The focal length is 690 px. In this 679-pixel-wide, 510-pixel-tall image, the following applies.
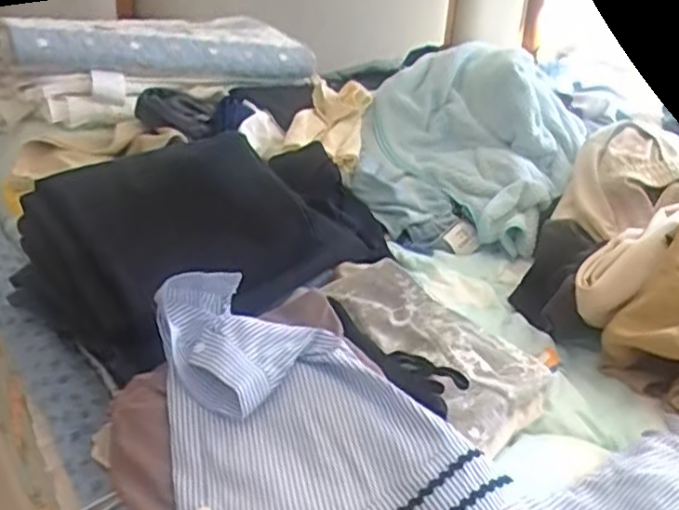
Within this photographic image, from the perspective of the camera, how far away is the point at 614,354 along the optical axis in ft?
2.249

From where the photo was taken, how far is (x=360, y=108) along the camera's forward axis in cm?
101.9

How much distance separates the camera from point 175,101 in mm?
905

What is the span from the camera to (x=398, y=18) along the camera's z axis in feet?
4.901

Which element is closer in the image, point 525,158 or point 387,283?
point 387,283

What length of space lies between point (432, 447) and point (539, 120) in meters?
0.688

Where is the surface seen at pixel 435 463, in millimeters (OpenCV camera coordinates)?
(63, 137, 456)

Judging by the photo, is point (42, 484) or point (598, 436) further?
point (42, 484)

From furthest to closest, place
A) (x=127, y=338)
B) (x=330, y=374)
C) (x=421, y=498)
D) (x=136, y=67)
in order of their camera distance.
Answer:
(x=136, y=67), (x=127, y=338), (x=330, y=374), (x=421, y=498)

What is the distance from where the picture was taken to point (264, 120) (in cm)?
98.1

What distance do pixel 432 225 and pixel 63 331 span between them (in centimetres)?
49.2

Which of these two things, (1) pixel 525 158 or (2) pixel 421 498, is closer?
(2) pixel 421 498

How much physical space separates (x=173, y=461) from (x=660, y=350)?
0.436 m

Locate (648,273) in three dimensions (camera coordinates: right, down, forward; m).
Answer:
(0.309, 0.018, 0.692)

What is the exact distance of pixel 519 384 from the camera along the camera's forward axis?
562 mm

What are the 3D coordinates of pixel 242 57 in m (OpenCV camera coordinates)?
(-0.141, -0.288, 1.008)

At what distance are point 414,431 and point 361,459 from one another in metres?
0.041

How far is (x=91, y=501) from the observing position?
21.15 inches

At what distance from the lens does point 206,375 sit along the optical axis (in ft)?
1.673

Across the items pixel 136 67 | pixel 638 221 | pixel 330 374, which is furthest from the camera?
pixel 136 67

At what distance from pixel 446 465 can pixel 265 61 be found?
75.3 centimetres

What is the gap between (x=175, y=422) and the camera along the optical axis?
1.621 feet

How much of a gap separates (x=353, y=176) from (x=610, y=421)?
0.468m
